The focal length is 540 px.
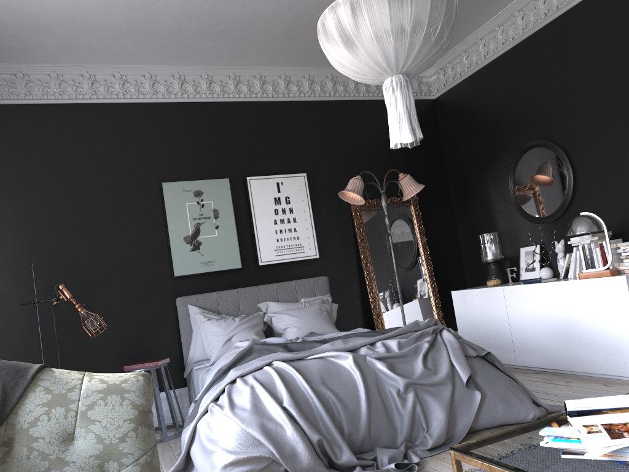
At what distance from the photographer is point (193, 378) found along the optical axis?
17.8 feet

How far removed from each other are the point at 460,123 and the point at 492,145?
0.70 metres

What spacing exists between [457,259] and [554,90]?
254 centimetres

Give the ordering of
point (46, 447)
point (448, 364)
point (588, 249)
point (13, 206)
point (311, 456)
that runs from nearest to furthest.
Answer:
point (46, 447) → point (311, 456) → point (448, 364) → point (588, 249) → point (13, 206)

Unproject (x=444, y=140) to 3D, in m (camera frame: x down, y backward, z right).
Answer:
(-1.47, -7.51, 1.79)

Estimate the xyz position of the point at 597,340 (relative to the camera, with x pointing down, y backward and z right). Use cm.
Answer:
(82, -477, 248)

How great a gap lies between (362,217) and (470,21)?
2.59 m

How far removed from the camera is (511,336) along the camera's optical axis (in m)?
5.76

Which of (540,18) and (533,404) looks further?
(540,18)

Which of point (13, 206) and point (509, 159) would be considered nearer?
point (13, 206)

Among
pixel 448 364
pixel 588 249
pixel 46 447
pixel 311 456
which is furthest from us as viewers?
pixel 588 249

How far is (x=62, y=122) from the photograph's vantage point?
5.79 metres

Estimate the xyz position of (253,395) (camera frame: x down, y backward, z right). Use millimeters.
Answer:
(947, -3471, -390)

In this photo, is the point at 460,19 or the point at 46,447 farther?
the point at 460,19

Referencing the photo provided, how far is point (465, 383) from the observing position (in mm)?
3776

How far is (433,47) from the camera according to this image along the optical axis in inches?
113

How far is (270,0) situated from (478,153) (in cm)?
325

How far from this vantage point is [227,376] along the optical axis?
3.86 meters

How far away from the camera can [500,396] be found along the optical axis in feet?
12.6

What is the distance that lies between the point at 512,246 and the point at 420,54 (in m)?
4.21

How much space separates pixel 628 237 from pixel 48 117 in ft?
19.4

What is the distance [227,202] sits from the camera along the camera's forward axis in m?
6.28

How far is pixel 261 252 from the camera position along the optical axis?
6348 millimetres
